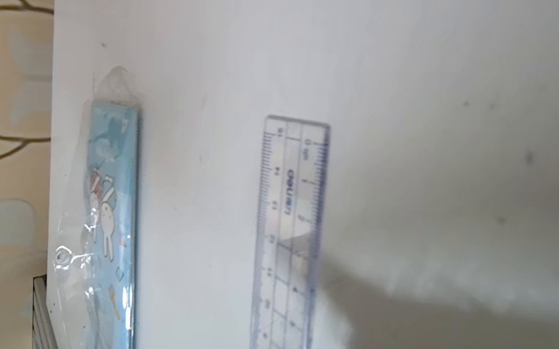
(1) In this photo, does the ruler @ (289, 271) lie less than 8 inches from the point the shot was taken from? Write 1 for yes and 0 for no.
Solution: 1
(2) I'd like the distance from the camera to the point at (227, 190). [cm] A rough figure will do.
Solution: It's about 14 centimetres away.
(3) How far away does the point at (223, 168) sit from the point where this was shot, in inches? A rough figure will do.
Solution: Estimated at 6 inches.
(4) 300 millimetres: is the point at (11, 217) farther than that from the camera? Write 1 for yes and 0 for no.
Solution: 1
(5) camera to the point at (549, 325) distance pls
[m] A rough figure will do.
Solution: Approximately 0.07 metres.
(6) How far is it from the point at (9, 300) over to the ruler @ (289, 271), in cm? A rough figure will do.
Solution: ~56 centimetres
